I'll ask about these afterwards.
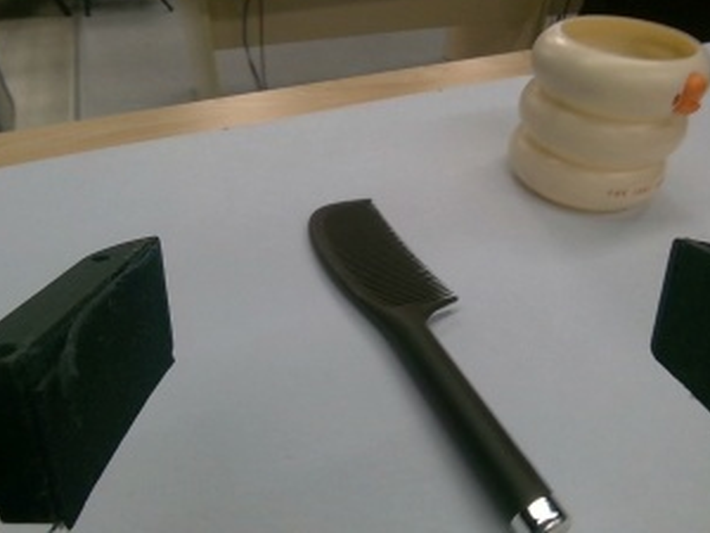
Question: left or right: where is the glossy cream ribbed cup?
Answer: Right

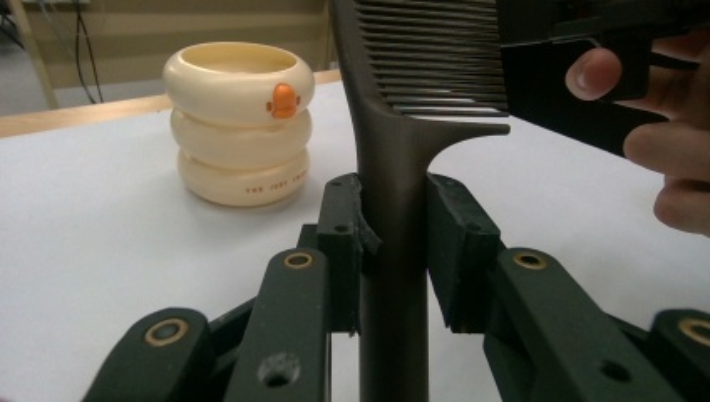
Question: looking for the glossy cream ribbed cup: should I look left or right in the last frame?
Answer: Left

